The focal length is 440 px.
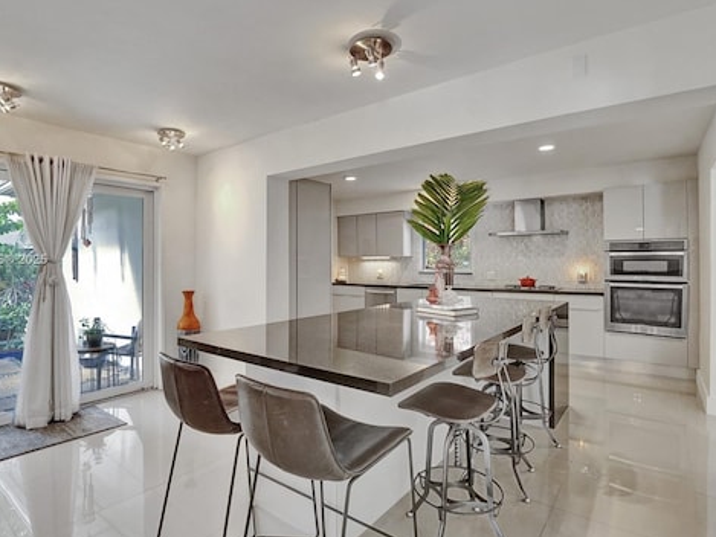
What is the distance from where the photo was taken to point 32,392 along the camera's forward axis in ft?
10.9

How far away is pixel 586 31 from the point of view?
222 centimetres

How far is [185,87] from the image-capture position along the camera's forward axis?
2.83 m

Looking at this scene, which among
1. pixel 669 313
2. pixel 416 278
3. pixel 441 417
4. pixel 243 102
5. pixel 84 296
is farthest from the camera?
pixel 416 278

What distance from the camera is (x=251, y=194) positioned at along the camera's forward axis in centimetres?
404

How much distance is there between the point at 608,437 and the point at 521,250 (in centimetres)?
331

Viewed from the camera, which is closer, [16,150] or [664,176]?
[16,150]

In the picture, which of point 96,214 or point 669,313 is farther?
point 669,313

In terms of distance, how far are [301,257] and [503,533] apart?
294 centimetres

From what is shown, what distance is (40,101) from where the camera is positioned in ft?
9.79

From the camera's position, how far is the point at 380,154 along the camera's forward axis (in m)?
3.19

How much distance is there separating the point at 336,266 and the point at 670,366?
494 centimetres

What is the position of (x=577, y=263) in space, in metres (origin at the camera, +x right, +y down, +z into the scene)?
(2.81, -0.07, 5.76)

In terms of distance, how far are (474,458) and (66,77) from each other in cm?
350

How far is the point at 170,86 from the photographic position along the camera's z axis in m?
2.80

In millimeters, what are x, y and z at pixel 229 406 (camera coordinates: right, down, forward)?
(-531, 568, 1800)

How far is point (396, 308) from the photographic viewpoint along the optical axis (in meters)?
3.10

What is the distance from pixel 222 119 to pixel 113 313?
2143 millimetres

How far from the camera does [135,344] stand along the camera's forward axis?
4.28 metres

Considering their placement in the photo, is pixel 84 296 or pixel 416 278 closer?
pixel 84 296

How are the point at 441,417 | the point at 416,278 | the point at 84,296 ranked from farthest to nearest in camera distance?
the point at 416,278, the point at 84,296, the point at 441,417

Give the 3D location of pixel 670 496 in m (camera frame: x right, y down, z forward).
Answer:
(1.66, 1.21, 2.44)

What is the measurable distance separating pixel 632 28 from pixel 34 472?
13.5 ft
